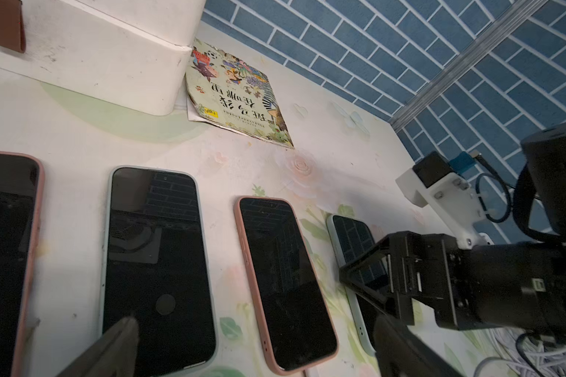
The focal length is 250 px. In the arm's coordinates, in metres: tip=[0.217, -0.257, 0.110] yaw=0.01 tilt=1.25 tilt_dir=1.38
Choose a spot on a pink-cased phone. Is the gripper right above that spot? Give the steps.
Pink-cased phone: at (265, 336)
Where the gripper would land: (179, 357)
Offset right in the image ≈ 0.064 m
Offset up in the image ≈ 0.017 m
Image right, in the arm's axes = (cos(yaw), sin(yaw)) = (cos(0.01), sin(0.01)) = (1.000, 0.010)
Image up, in the arm's axes = (-sin(yaw), cos(yaw)) = (-0.010, 1.000)
Move = offset right × image right + offset up × image up = 0.064 × (1.000, 0.010) + 0.017 × (-0.010, 1.000) = (0.064, 0.018) m
Goal = tip + move = (0.217, -0.257) + (0.064, 0.018) = (0.281, -0.239) m
Length of the move = √(0.064² + 0.018²) = 0.066 m
Lined up (within 0.02 m)? 0.066 ≥ 0.02, so no
